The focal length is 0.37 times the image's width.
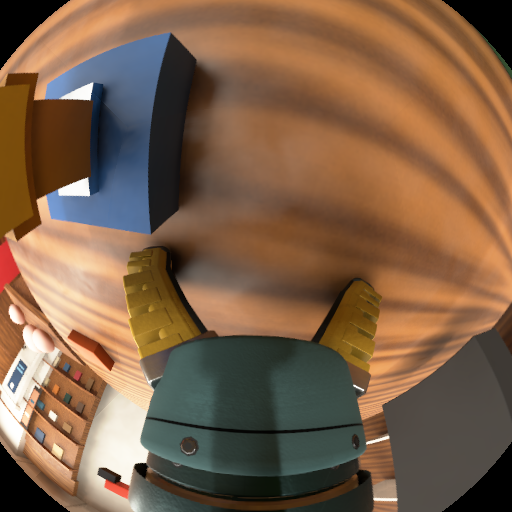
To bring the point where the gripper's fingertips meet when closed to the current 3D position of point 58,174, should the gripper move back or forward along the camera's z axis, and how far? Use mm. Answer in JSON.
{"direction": "back", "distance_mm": 84}

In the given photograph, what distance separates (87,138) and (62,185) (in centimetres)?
2.0

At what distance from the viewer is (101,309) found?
15.1 cm

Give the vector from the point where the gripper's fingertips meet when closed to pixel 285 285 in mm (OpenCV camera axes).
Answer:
(17, 2, 1)

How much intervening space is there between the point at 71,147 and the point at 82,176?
13 millimetres

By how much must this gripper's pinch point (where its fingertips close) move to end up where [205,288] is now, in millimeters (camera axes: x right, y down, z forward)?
(-35, 5, 6)

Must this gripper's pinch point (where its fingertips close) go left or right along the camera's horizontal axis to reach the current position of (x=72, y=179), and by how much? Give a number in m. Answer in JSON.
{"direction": "left", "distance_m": 0.065}

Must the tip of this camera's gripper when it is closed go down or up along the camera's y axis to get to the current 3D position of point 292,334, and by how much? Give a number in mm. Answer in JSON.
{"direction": "down", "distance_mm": 49}

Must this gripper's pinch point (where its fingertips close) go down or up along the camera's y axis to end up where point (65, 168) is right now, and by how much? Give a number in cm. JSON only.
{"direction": "up", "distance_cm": 4.5}

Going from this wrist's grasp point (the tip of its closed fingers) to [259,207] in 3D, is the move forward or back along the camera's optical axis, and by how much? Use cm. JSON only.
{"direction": "back", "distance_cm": 2.5}

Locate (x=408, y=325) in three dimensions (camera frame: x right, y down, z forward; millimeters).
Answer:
(160, 73, 146)

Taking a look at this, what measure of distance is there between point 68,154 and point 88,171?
13 mm

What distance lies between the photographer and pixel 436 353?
20.6 cm

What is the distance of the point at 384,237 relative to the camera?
0.318 ft

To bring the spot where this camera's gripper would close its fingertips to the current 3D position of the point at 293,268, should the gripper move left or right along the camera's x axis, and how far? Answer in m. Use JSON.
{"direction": "right", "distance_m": 0.021}

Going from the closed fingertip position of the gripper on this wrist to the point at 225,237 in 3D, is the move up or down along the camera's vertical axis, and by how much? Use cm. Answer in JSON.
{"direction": "up", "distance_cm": 2.6}

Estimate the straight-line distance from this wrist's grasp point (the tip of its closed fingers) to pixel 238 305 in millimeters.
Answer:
26

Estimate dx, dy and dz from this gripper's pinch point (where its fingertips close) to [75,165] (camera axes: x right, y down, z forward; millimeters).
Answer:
(-64, -48, -78)

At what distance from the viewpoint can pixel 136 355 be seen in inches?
7.93

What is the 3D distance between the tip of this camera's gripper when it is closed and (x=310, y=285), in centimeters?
3.3
